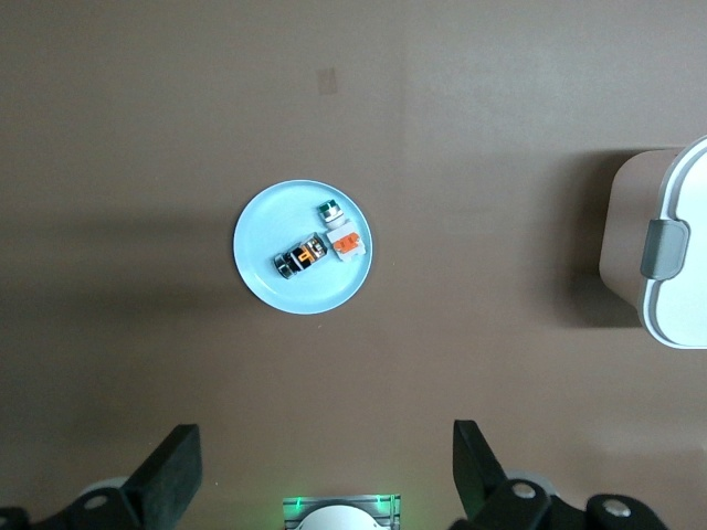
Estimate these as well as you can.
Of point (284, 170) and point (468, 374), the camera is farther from point (468, 374).
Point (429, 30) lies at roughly 20.3 in from the camera.
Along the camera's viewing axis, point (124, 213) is 22.3 in out.
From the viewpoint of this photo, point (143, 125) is 21.1 in away.
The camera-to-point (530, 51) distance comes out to 20.7 in.
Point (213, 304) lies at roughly 23.9 in from the camera.
